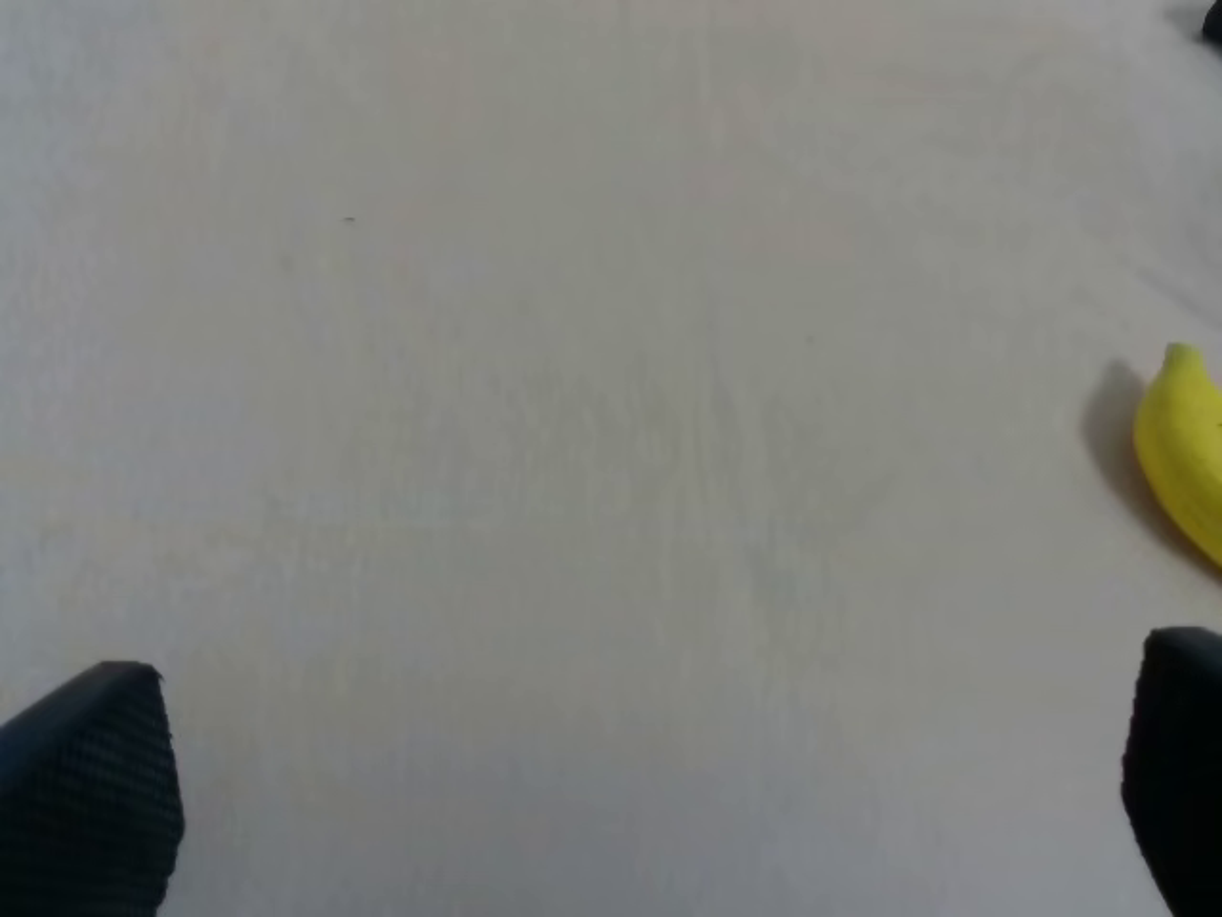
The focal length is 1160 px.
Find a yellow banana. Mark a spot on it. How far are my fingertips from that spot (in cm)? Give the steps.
Where the fingertips would meet: at (652, 731), depth ≈ 12.0 cm
Yellow banana: at (1177, 428), depth ≈ 38.4 cm
Ahead = object depth - fingertip depth = 38.4 - 12.0 = 26.4 cm
Right of the fingertips ≈ 17.9 cm
Down from the fingertips ≈ -3.8 cm
Distance = sqrt(ahead^2 + right^2 + down^2) = sqrt(26.4^2 + 17.9^2 + (-3.8)^2) = 32.1 cm
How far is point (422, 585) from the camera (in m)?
0.363
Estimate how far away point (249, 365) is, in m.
0.398
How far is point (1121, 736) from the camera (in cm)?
35.9
